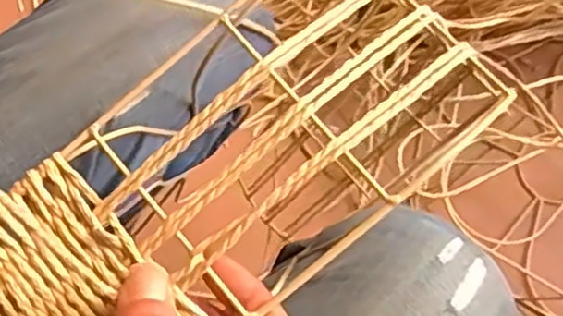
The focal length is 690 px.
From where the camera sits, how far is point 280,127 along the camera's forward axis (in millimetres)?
309

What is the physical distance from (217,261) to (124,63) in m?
0.121

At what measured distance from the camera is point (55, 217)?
31.4 cm

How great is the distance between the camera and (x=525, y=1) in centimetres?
74.5

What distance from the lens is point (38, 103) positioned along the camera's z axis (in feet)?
1.160

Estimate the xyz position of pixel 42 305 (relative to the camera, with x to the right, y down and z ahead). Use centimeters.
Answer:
(-10.9, 6.7, 30.9)

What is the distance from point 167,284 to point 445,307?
0.136m

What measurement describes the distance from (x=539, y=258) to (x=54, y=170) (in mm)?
653

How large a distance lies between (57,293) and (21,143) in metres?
0.087

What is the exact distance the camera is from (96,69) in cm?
36.0

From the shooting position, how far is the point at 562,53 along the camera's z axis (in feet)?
2.986

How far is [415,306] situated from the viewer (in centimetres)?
34.7

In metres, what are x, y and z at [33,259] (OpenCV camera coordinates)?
(-0.115, 0.047, 0.313)

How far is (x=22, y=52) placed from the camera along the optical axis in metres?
0.364

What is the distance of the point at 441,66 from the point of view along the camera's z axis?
0.344 meters

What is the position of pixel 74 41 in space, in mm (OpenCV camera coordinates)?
(-113, -64, 363)
